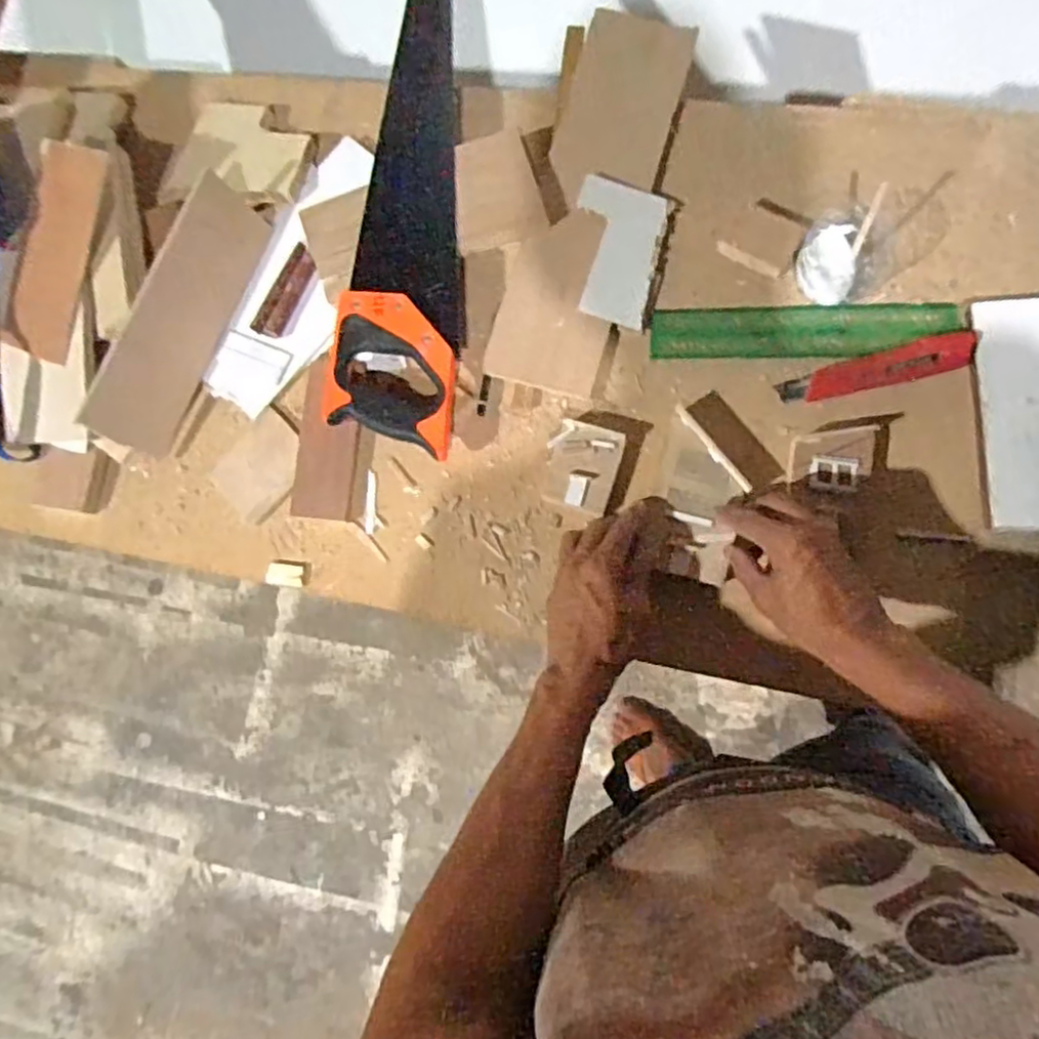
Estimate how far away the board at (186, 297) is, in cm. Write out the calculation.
Edges: (241, 196), (117, 445)
Actual size across the line of sight ≈ 26.2 cm
Size in pixels = √((241 - 117)² + (445 - 196)²) = 278 px
Focal length ≈ 700 px
Distance from the camera = focal length · actual size / size in pixels = 700 · 26.2 / 278 = 66.0 cm
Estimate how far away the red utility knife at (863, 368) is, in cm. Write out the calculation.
Edges: (779, 395), (976, 345)
Actual size across the line of sight ≈ 17.7 cm
Size in pixels = √((976 - 779)² + (395 - 345)²) = 203 px
Distance from the camera = focal length · actual size / size in pixels = 700 · 17.7 / 203 = 61.0 cm
